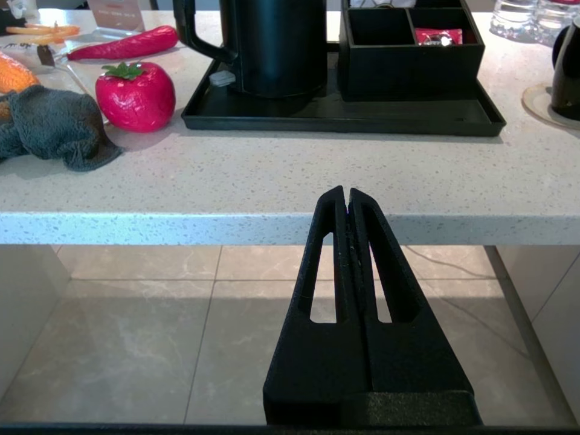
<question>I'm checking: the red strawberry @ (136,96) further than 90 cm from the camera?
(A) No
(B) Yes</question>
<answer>A</answer>
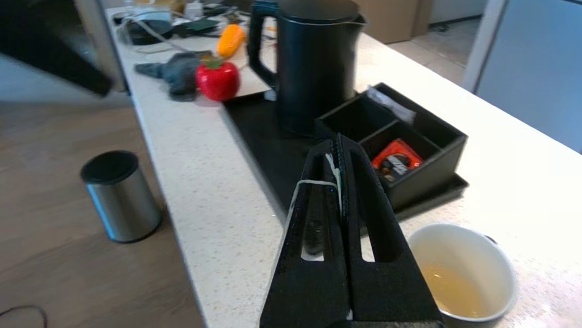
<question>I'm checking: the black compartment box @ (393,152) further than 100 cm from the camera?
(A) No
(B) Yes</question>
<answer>A</answer>
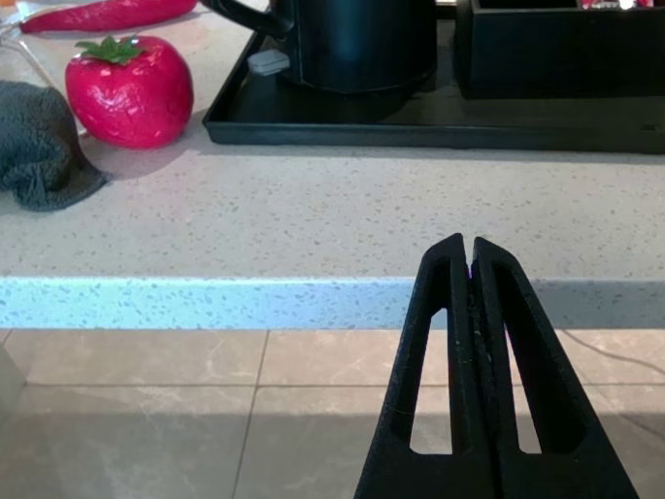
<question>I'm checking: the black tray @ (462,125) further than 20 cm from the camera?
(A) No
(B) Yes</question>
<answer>B</answer>
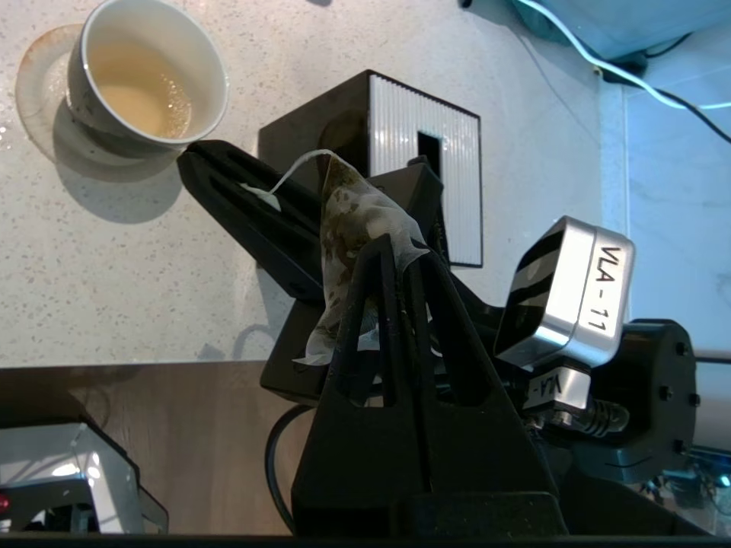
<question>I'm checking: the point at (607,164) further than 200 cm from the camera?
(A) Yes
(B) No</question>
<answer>B</answer>
